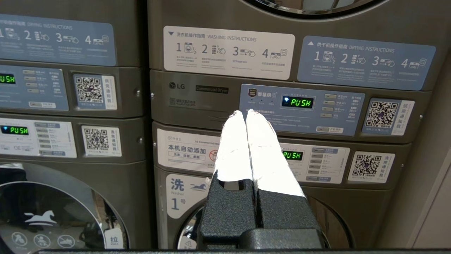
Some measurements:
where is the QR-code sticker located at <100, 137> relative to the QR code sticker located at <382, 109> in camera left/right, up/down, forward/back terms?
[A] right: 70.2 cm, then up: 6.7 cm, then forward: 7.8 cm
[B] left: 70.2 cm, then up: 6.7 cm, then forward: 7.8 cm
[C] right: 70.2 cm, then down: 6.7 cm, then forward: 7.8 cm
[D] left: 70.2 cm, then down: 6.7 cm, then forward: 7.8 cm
D
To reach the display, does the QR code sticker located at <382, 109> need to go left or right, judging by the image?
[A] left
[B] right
A
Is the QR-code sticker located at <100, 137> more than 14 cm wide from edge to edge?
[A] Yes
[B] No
B
